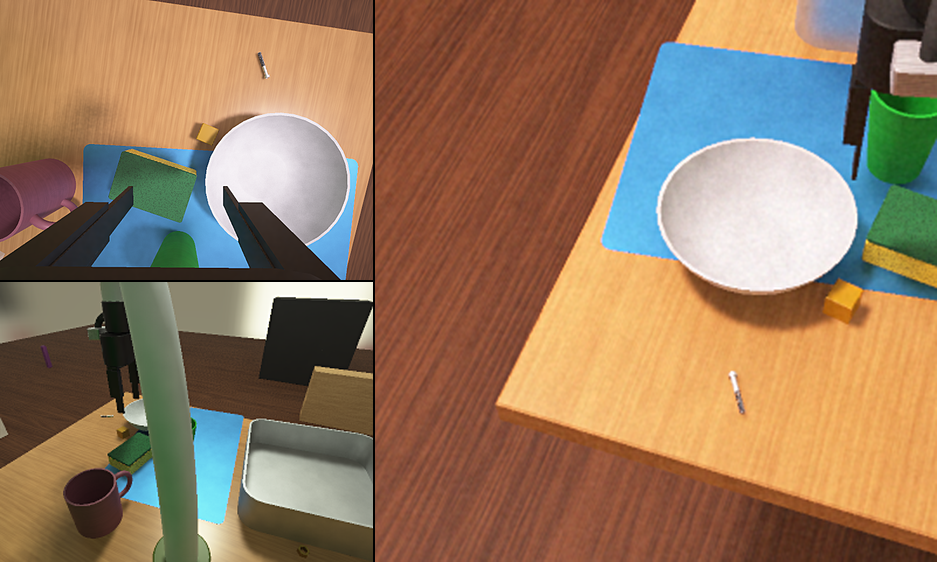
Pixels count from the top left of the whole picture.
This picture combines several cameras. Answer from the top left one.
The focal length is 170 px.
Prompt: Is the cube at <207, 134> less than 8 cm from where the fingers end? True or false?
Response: False.

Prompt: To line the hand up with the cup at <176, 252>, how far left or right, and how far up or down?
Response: Left: 0.6 cm, then down: 9.7 cm.

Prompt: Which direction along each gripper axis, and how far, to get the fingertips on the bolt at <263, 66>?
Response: Right: 11.5 cm, then up: 14.6 cm, then forward: 11.0 cm.

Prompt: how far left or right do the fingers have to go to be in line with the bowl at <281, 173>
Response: Right: 14.5 cm.

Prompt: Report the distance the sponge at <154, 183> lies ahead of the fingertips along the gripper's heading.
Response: 8.8 cm.

